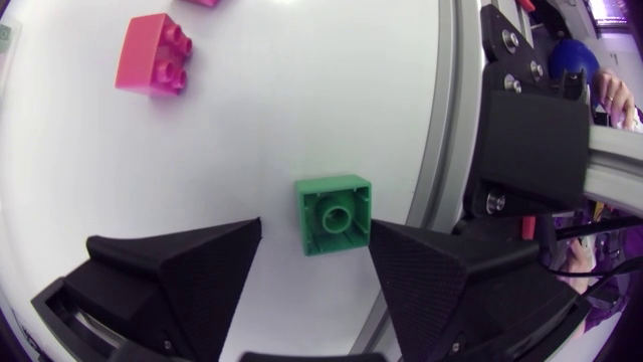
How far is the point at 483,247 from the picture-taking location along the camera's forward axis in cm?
4.6

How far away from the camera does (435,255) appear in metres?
0.051

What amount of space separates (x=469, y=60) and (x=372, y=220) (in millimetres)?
99

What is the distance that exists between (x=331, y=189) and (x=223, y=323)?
69mm

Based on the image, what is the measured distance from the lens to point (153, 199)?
0.331 feet

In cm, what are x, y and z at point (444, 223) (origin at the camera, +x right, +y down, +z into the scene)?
(6.7, 3.0, 9.9)

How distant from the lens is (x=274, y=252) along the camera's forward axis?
119 millimetres

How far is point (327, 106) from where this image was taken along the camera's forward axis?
0.111m

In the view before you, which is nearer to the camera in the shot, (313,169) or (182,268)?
(182,268)

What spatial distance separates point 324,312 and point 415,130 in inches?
5.22

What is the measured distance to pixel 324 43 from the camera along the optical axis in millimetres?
106

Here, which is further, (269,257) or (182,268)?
(269,257)

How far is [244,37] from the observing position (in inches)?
3.85

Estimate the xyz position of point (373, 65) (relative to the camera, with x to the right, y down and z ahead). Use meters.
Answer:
(0.033, -0.053, 0.112)

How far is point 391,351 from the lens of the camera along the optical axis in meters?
0.110

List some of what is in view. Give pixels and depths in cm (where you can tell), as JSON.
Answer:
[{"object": "smooth white bench", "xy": [251, 120], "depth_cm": 10.6}, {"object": "square green duplo brick", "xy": [334, 213]}]

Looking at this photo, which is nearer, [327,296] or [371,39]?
[371,39]

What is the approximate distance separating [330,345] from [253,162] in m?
0.157
